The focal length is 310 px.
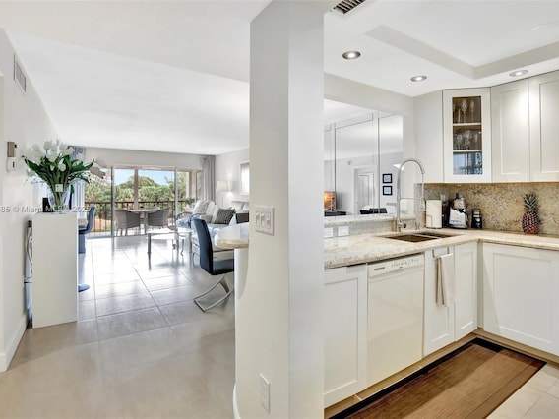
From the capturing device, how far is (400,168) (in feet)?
9.48

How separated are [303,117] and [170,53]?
120 cm

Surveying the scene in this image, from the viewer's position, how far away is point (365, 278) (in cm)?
184

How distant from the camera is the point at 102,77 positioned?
10.4ft

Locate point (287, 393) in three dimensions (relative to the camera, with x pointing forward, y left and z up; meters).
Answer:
(1.35, -0.04, -0.80)

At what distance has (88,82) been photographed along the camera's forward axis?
10.9 ft

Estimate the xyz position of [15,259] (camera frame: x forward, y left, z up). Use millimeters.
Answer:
(2599, 2214, -417)

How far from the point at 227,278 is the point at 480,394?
125 inches

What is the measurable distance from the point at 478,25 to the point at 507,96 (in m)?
1.09

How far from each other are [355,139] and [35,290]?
12.1 feet

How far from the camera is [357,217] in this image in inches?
110

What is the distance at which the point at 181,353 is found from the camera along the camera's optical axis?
95.3 inches

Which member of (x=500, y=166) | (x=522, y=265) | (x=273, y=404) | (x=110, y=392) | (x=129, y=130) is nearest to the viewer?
(x=273, y=404)

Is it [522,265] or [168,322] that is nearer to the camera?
[522,265]

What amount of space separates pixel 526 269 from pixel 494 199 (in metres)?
1.00

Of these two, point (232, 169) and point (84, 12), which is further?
point (232, 169)

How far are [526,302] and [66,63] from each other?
4.40m

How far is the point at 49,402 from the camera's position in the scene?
6.12ft

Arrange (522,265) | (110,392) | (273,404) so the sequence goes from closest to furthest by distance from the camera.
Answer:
1. (273,404)
2. (110,392)
3. (522,265)

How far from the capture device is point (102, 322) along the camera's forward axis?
3003 millimetres

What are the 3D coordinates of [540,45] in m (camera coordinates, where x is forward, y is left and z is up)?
(2.32, -1.95, 1.22)

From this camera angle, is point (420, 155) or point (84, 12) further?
point (420, 155)

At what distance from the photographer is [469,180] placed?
3.00 metres
